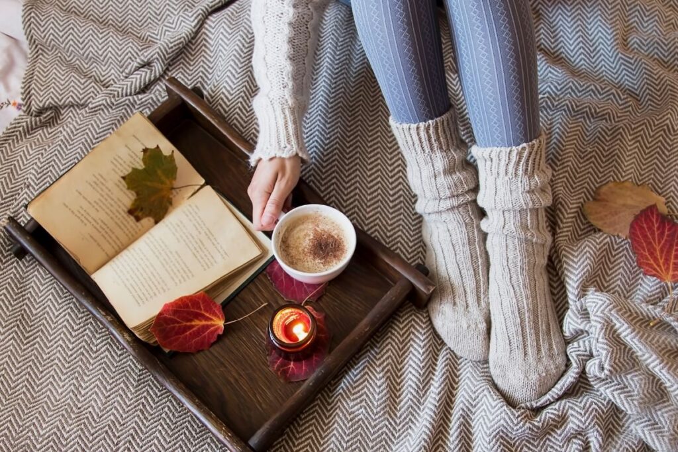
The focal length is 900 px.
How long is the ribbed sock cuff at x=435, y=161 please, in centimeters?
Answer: 10.7cm
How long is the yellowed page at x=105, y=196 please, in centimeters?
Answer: 17.7cm
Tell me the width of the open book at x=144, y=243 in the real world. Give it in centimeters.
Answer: 25.6cm
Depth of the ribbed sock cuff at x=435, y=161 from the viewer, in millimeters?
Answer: 1051mm
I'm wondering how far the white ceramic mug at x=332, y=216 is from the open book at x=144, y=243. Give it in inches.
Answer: 8.9in
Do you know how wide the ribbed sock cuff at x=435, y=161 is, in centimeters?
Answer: 7.5cm
